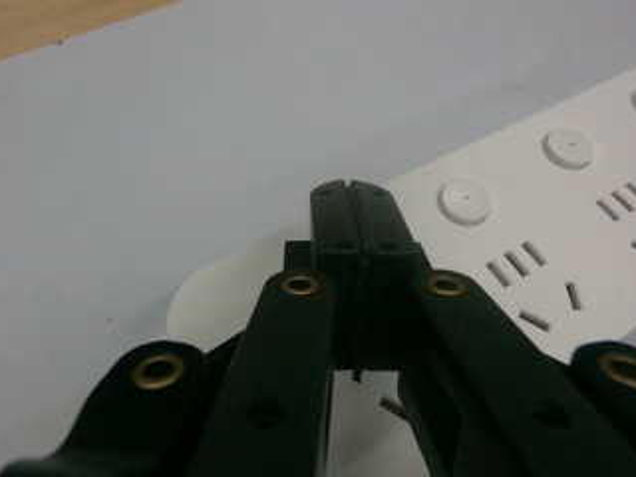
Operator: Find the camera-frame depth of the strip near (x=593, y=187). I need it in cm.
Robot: Close to 13.0 centimetres.
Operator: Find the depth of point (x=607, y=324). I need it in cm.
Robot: Close to 10.8 centimetres.
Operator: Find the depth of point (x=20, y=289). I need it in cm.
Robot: Close to 14.1 centimetres.
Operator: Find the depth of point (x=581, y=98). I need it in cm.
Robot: Close to 14.9 centimetres.
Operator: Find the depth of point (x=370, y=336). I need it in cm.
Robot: Close to 8.5 centimetres.
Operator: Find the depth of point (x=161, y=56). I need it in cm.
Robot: Close to 20.2 centimetres.
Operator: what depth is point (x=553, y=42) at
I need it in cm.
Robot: Its depth is about 21.3 centimetres.
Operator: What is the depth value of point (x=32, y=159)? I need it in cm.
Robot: It's roughly 16.9 centimetres from the lens.
